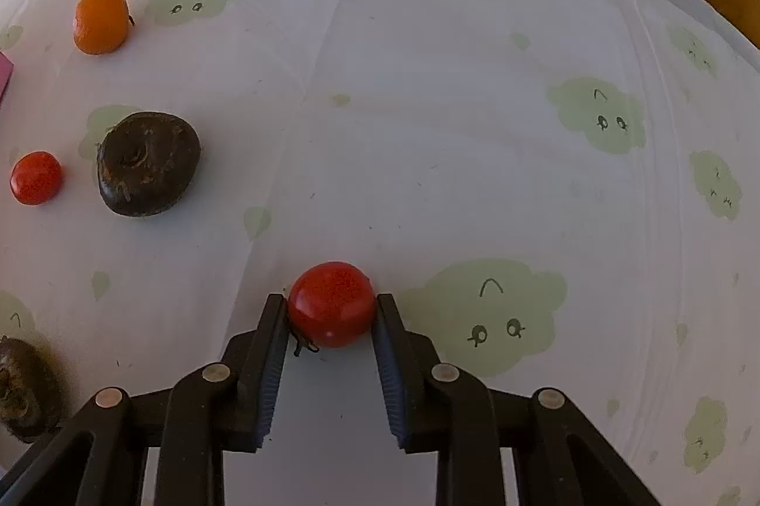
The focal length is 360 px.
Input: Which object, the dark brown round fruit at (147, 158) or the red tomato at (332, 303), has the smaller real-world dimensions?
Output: the red tomato
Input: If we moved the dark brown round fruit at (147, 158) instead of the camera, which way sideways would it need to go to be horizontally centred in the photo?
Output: right
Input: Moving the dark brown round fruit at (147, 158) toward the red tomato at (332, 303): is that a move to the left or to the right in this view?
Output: right
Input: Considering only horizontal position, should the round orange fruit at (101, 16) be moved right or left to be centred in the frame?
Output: right
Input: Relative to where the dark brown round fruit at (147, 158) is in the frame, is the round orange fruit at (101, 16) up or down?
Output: up
